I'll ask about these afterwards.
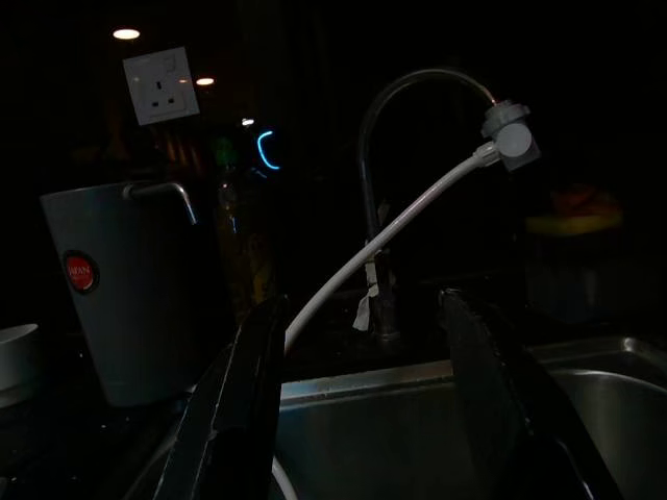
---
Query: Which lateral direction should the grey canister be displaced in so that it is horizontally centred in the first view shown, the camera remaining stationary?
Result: Right.
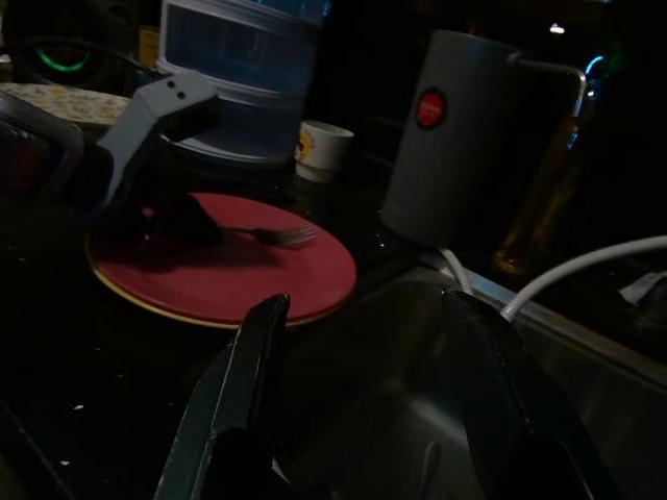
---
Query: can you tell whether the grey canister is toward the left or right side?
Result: Right.
